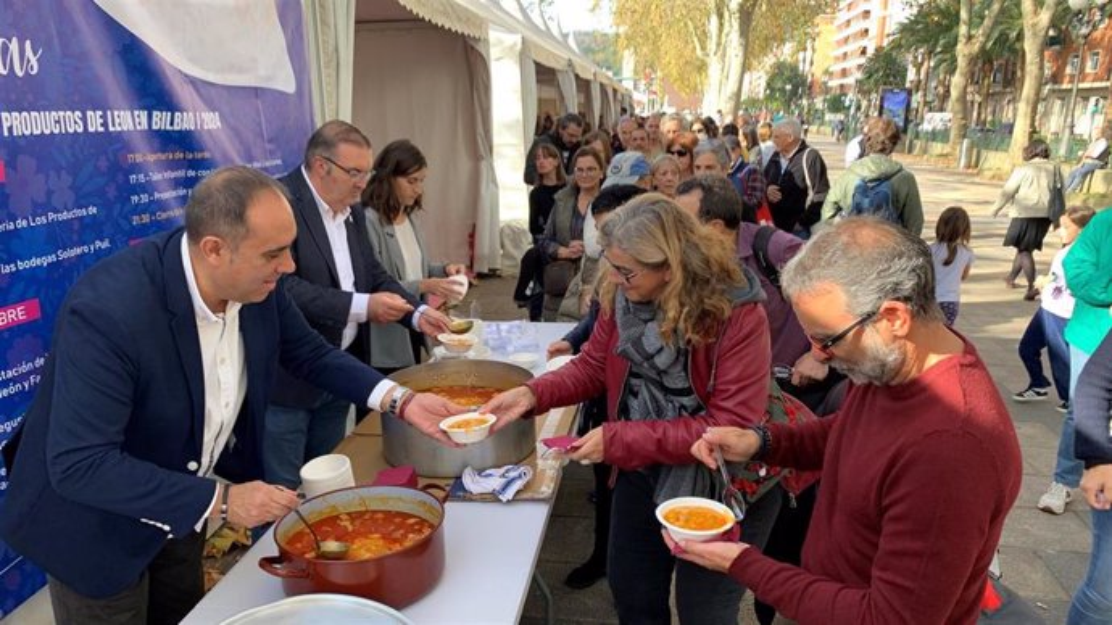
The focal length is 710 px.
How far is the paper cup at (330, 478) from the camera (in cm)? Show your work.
Opposite edges: (299, 487), (353, 473)
True size ≈ 14.0 cm
Apparent size = √((353 - 299)² + (487 - 473)²) = 56 px
Distance = focal length × true size / apparent size = 710 × 14.0 / 56 = 177.5 cm
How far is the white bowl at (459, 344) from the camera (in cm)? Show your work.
Opposite edges: (437, 339), (476, 340)
True size ≈ 16.2 cm
Apparent size = √((476 - 437)² + (340 - 339)²) = 39 px
Distance = focal length × true size / apparent size = 710 × 16.2 / 39 = 294.9 cm
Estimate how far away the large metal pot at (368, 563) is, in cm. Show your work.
Opposite edges: (273, 532), (446, 554)
True size ≈ 36.0 cm
Apparent size = √((446 - 273)² + (554 - 532)²) = 174 px
Distance = focal length × true size / apparent size = 710 × 36.0 / 174 = 146.9 cm
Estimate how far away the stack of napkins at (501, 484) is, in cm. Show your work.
Opposite edges: (461, 482), (532, 476)
True size ≈ 20.0 cm
Apparent size = √((532 - 461)² + (482 - 476)²) = 71 px
Distance = focal length × true size / apparent size = 710 × 20.0 / 71 = 200.0 cm
